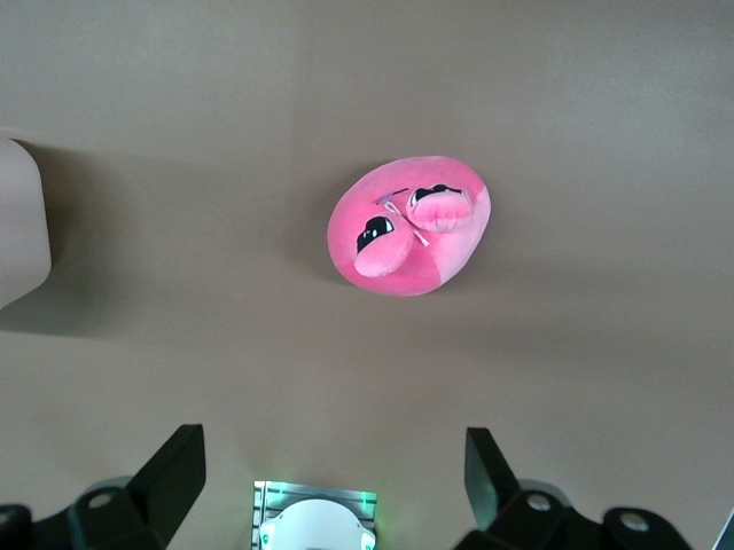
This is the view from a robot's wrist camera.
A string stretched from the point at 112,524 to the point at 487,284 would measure 54.3 centimeters.
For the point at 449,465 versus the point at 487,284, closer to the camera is the point at 487,284.
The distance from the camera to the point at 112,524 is 9.9 centimeters.
